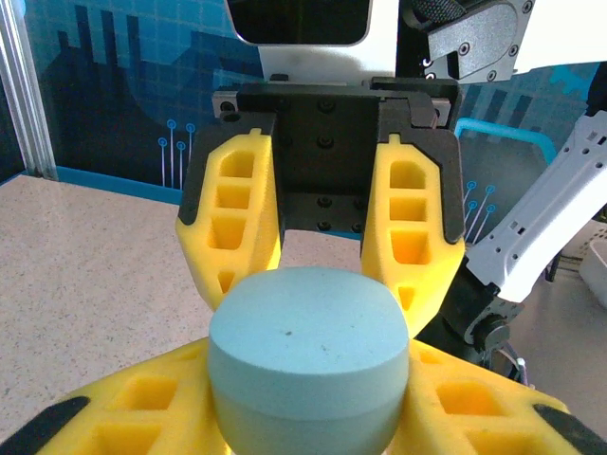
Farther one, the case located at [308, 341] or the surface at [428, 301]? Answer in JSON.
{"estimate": "surface at [428, 301]"}
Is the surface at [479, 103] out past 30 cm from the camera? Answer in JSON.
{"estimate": true}
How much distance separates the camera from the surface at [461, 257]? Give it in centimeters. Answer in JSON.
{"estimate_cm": 10.0}
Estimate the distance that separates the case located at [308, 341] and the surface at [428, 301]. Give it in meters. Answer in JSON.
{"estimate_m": 0.048}
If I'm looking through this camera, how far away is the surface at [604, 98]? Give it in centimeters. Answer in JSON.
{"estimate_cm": 33.3}
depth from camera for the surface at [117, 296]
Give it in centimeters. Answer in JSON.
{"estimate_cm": 49.0}
